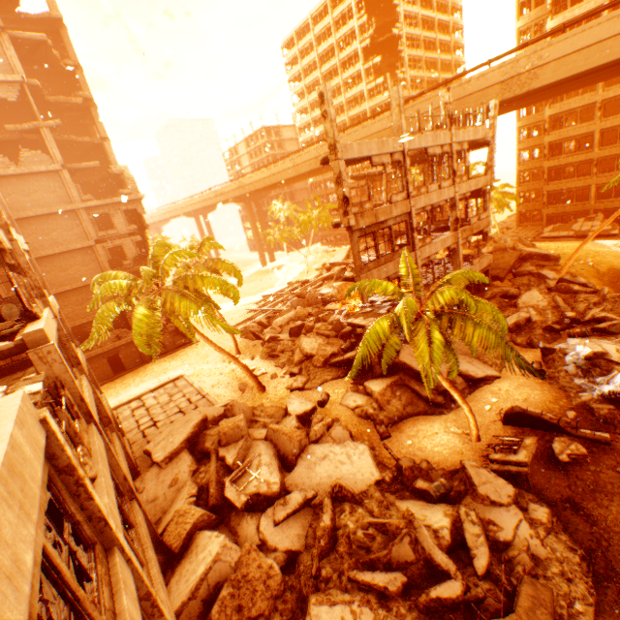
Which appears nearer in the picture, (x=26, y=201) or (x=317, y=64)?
(x=26, y=201)

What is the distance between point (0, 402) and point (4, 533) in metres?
2.52

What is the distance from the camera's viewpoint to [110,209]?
28.0 meters

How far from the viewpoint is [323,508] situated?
1093 centimetres

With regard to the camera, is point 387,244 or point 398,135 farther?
point 387,244

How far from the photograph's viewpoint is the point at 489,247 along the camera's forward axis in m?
33.7

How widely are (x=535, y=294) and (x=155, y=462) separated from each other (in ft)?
83.0

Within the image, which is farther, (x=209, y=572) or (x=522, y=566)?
(x=522, y=566)

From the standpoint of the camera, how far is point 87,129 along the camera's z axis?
111 feet

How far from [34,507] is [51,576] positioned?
88cm

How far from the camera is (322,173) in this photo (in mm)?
61625

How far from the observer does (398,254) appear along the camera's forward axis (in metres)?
17.8

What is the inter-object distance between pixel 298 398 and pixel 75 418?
11.5m

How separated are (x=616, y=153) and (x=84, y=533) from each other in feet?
176

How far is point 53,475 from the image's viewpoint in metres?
4.36

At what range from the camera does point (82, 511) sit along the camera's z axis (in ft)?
15.6

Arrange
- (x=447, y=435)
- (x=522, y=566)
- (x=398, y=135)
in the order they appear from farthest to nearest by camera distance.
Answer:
(x=398, y=135)
(x=447, y=435)
(x=522, y=566)

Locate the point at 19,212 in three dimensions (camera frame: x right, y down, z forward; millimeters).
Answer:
(-22843, -7665, 24406)

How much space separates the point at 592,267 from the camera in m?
28.3

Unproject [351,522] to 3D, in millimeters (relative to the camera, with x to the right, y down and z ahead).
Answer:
(1360, 7026, 10242)

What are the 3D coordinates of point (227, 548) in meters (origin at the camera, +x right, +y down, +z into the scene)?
(-2.33, 6.72, 8.72)

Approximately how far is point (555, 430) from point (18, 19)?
47.0 metres

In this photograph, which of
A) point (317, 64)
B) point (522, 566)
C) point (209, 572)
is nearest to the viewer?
point (209, 572)
